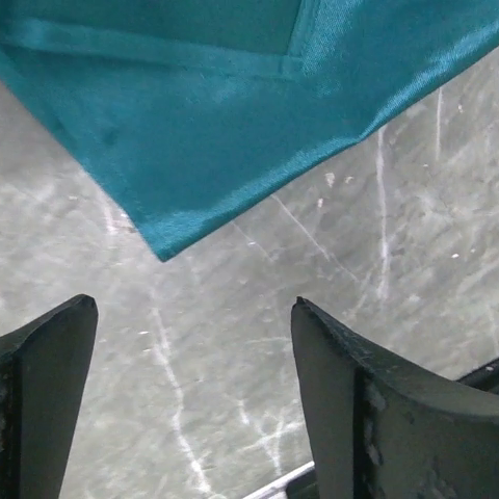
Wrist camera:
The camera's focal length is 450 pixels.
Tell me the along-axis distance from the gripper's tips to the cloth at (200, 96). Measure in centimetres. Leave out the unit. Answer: 8.2
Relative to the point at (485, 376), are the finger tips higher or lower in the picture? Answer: higher
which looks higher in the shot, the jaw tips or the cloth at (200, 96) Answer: the cloth at (200, 96)
